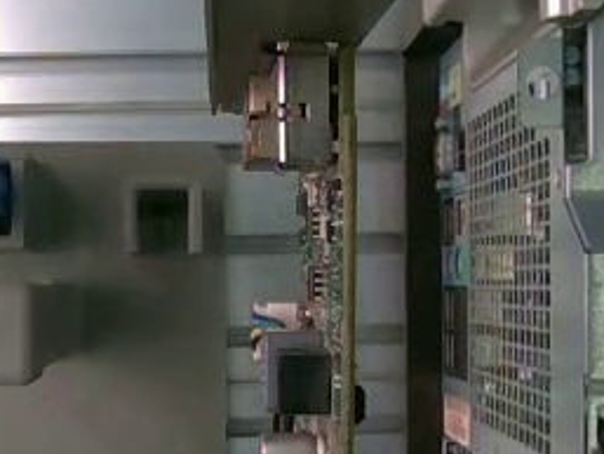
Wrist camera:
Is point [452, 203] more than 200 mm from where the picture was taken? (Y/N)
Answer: Y
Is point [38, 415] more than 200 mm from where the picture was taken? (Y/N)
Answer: Y
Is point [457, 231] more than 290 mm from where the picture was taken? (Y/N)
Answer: Y
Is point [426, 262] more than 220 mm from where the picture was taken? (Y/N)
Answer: Y
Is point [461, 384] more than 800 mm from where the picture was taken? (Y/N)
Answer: N
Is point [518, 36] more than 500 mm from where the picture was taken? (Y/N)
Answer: N
